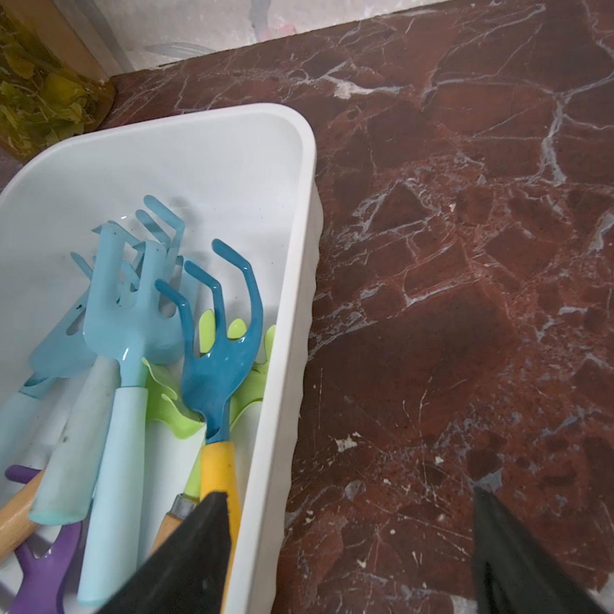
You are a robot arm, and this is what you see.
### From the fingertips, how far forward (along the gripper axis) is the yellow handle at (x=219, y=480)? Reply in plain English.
Around 6.0 cm forward.

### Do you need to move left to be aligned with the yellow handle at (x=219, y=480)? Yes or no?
yes

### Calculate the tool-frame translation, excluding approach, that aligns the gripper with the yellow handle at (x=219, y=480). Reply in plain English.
Move 6.7 cm left and 6.6 cm down.

